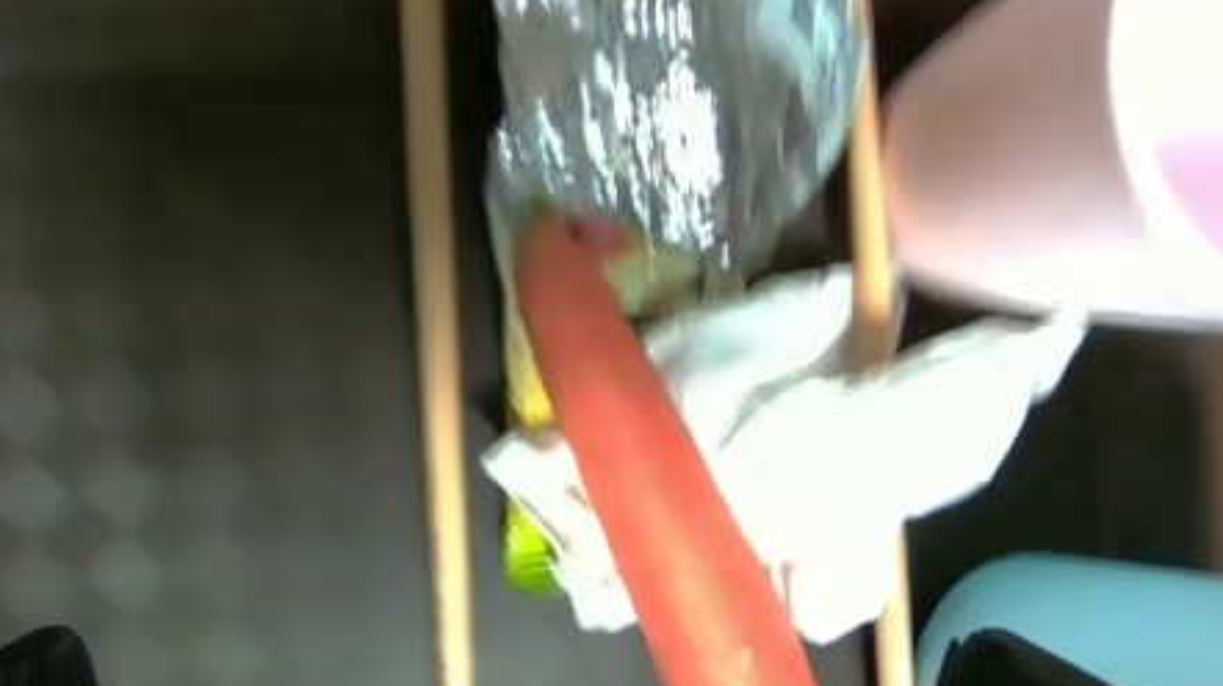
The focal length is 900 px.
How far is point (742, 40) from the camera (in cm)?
17.1
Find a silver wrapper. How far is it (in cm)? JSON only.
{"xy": [673, 84], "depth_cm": 17.4}
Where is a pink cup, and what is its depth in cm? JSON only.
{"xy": [1185, 114], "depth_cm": 17.9}
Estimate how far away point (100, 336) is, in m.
0.175
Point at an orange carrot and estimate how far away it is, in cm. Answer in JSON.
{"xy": [673, 526], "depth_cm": 17.2}
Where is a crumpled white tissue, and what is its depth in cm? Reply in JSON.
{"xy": [895, 446], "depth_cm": 18.0}
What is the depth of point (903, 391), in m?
0.179
